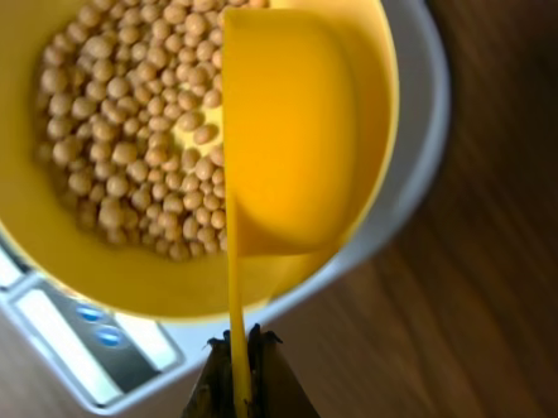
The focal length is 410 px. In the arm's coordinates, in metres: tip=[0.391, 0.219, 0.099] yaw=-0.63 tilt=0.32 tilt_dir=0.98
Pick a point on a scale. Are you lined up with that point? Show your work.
Scale: pixel (118, 355)
Spot straight below the gripper: (237, 273)
Gap right in the picture ~ -0.055 m
Gap up in the picture ~ -0.036 m
Picture right, in the arm's axes = (cos(yaw), sin(yaw)) = (cos(-0.63), sin(-0.63)) = (0.808, -0.589)
Picture up, in the arm's axes = (-sin(yaw), cos(yaw)) = (0.589, 0.808)
Move = gap right * picture right + gap up * picture up = -0.055 * (0.808, -0.589) + (-0.036) * (0.589, 0.808) = (-0.066, 0.003) m
New position = tip + move = (0.391, 0.219) + (-0.066, 0.003) = (0.325, 0.222) m
Length of the move = sqrt((-0.066)**2 + 0.003**2) = 0.066 m
Lined up (within 0.02 m)? 0.066 >= 0.02, so no
